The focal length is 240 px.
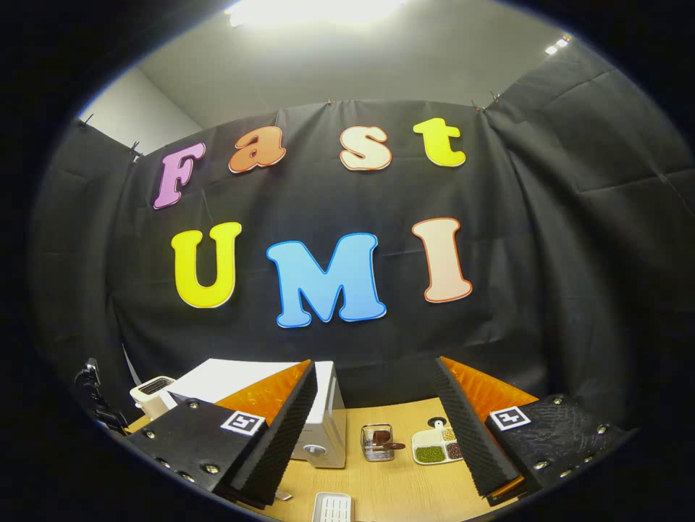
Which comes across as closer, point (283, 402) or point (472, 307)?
point (283, 402)

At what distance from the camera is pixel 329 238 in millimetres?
703

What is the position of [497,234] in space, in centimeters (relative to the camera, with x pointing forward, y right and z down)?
(68.5, 52.5, -11.0)

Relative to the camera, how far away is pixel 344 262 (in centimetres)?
69.4

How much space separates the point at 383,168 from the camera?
0.731 meters

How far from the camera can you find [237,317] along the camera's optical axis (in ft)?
2.199

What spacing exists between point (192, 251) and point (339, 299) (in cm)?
55.4

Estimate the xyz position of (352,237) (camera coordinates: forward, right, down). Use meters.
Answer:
(0.702, 0.014, -0.081)

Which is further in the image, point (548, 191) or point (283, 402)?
point (548, 191)

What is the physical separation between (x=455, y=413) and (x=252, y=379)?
53.6 cm

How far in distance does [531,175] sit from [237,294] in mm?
1120

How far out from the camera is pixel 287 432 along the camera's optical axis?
7.3 cm

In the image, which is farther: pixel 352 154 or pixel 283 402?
pixel 352 154

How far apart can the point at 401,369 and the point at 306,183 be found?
74.5 cm

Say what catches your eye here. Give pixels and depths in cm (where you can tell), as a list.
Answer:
- microwave (323, 417): 32.5 cm
- white tray (332, 507)

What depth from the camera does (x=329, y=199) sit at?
0.714 metres

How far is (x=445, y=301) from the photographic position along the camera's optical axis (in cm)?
68.1

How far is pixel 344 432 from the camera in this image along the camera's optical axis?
45.7 cm
